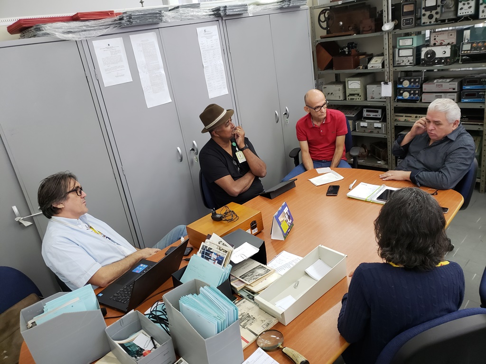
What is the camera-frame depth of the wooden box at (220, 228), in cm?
212.3
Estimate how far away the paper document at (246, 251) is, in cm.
165.0
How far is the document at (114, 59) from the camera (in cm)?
253.3
